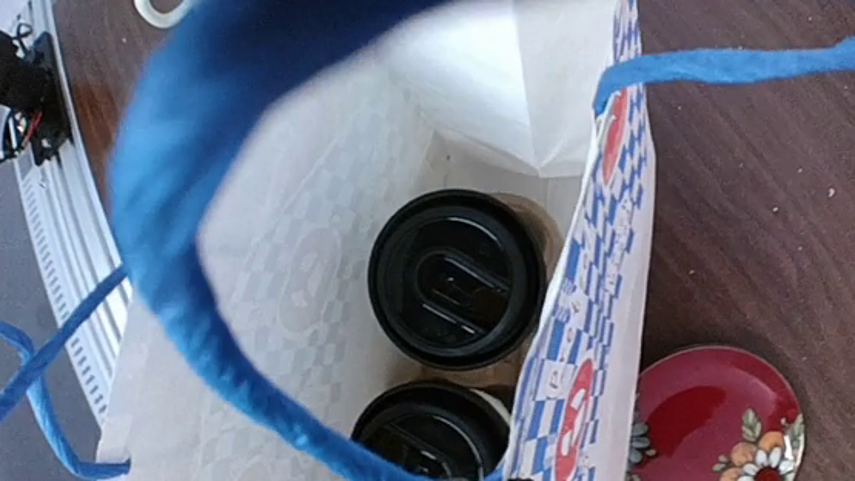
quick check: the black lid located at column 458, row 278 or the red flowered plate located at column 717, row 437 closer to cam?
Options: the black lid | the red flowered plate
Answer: the black lid
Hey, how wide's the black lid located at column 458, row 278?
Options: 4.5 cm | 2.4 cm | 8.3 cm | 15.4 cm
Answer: 8.3 cm
